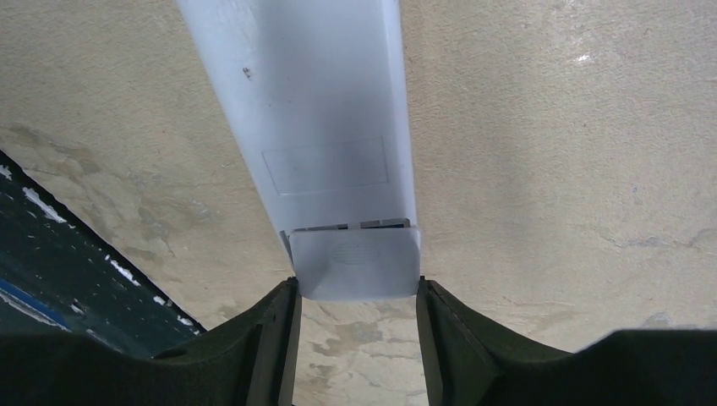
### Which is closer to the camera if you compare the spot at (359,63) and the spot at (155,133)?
The spot at (359,63)

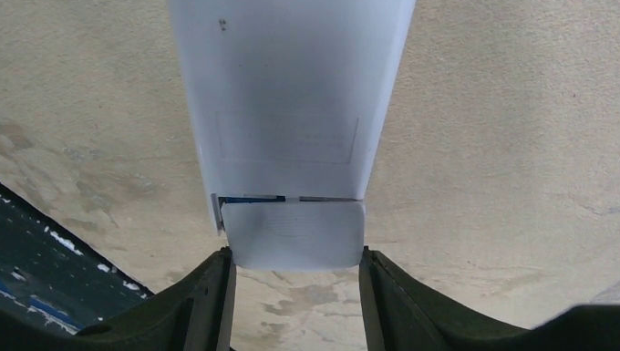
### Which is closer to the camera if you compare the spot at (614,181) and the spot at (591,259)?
The spot at (614,181)

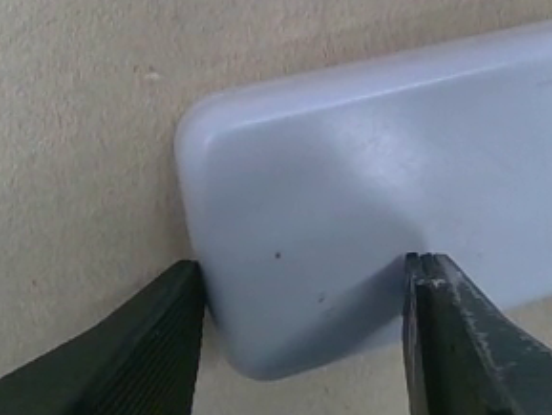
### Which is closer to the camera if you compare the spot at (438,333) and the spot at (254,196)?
The spot at (438,333)

